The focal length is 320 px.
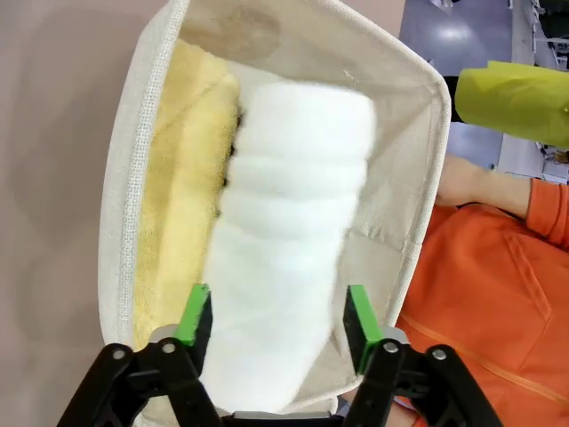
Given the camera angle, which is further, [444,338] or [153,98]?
[444,338]

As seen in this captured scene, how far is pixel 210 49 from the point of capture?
0.235 metres

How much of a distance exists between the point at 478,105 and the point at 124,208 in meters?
1.552

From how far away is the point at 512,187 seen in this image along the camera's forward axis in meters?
0.432

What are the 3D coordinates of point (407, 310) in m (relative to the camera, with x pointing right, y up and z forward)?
(0.204, -0.150, 0.503)

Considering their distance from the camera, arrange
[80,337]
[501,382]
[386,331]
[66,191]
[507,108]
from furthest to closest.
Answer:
[507,108] → [501,382] → [80,337] → [66,191] → [386,331]

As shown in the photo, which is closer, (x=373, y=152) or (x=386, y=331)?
(x=386, y=331)

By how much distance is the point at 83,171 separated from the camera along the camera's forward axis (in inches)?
8.86

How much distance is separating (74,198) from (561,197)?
2.095ft

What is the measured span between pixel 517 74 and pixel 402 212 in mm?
1337

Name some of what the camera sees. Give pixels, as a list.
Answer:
- white towel (284, 241)

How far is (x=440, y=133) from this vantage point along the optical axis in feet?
0.788

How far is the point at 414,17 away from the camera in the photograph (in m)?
1.442

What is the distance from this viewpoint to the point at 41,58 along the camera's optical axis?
178 millimetres

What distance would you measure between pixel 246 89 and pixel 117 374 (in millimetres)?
256

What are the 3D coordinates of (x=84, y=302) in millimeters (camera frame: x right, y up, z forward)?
(-185, -74, 247)

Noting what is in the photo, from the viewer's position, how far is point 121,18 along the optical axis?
0.205m

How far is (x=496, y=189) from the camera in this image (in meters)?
0.444
